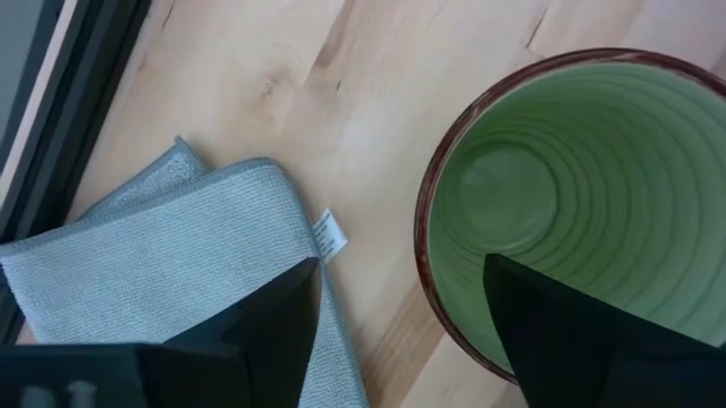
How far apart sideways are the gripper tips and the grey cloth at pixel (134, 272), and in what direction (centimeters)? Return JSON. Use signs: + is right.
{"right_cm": -13.8}
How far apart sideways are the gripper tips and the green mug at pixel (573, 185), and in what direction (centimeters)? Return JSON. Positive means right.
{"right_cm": 8.3}
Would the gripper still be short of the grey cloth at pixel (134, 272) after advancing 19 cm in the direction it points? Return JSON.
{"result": false}
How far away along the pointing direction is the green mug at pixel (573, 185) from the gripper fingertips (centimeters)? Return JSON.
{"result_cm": 6.2}
